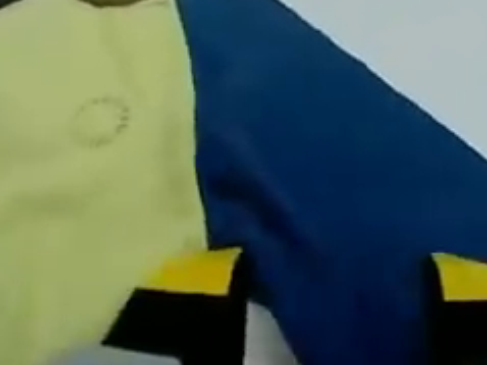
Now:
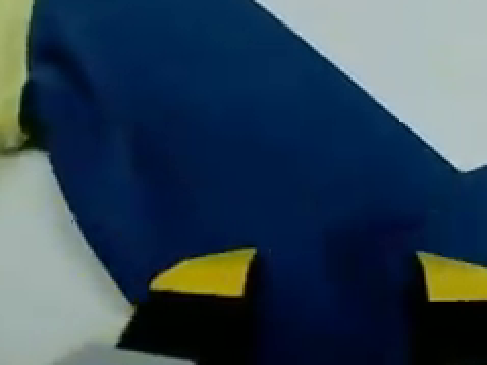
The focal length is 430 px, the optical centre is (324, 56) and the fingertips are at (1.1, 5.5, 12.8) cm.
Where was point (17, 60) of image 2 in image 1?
[184, 188]
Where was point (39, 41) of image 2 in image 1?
[212, 170]
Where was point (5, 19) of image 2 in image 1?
[154, 132]
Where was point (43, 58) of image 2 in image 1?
[222, 191]
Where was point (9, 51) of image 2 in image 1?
[169, 174]
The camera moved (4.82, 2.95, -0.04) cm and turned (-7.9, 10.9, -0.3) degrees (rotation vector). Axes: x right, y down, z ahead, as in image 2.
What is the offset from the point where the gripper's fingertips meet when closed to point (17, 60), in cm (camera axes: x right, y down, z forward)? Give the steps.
Match in image 1: (184, 188)
Lens distortion: too large to triangulate
Depth ≈ 15.6 cm
Right of the camera ≈ -13.7 cm
Down from the camera ≈ 0.2 cm
Offset = (right, down, depth) − fingertips = (-13.7, 0.2, 15.6) − (1.1, 5.5, 12.8) = (-14.8, -5.3, 2.8) cm
Would closing now pinch that exact spot? no
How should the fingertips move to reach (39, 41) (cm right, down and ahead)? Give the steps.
Match in image 1: (212, 170)
Lens distortion: too large to triangulate
Depth ≈ 16.4 cm
Right of the camera ≈ -12.9 cm
Down from the camera ≈ -0.7 cm
Offset = (right, down, depth) − fingertips = (-12.9, -0.7, 16.4) − (1.1, 5.5, 12.8) = (-14.0, -6.2, 3.6) cm
Would closing now pinch that exact spot? no
